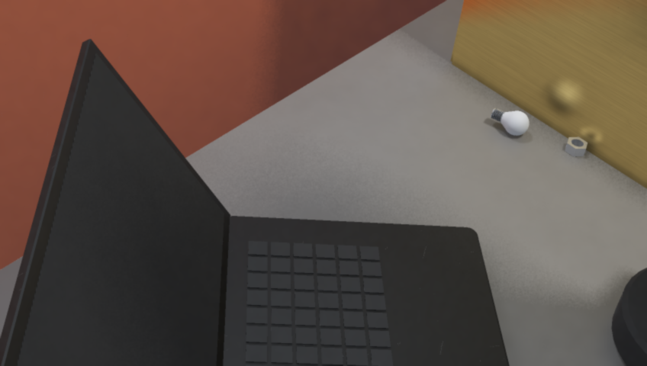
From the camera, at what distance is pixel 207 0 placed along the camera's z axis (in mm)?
1174

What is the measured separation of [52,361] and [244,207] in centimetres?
36.1

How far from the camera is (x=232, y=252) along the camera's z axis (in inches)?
31.72

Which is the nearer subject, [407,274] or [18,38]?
[407,274]

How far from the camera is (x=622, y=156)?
959 mm

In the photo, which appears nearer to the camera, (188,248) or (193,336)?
(193,336)

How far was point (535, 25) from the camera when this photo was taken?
982 mm

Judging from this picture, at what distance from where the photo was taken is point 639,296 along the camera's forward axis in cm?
78.2

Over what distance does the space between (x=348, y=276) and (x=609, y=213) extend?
11.05 inches

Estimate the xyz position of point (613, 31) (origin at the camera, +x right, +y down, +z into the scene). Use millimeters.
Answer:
(274, -143, 915)

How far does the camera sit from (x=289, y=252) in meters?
0.811

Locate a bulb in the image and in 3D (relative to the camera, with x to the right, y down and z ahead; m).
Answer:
(512,121), at (0.192, -0.062, 0.982)

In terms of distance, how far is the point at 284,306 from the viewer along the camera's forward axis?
0.764 meters

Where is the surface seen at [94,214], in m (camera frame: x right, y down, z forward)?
(-0.148, 0.020, 0.626)

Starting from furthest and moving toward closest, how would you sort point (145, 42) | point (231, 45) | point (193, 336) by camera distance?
point (231, 45)
point (145, 42)
point (193, 336)

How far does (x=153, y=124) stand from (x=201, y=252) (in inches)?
4.29

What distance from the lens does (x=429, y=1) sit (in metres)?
1.663

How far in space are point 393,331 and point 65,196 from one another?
28.6cm
